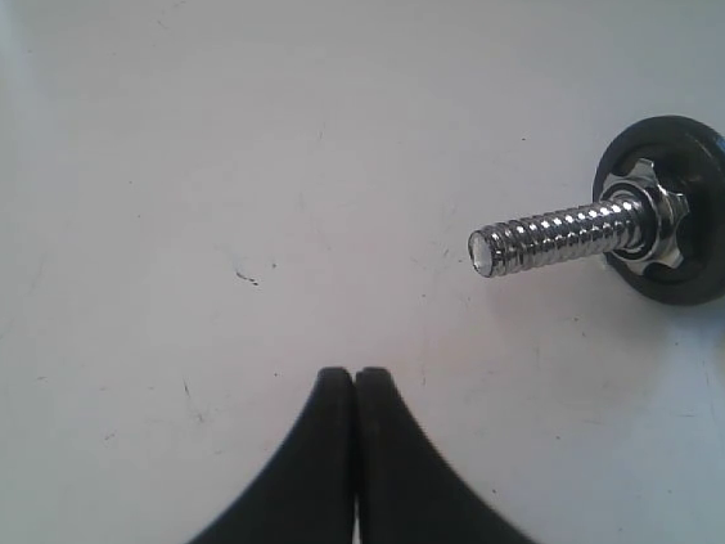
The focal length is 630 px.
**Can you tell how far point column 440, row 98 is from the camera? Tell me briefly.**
Approximately 46.6 cm.

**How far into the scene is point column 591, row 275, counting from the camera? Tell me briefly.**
34.5 cm from the camera.

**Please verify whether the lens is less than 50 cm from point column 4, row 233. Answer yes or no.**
Yes.

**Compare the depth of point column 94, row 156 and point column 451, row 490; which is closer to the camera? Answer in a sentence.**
Point column 451, row 490 sits closer.

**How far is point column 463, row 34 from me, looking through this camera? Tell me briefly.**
Looks like 54.9 cm.

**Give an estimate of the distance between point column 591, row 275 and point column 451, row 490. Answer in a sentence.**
That's roughly 29.0 cm.

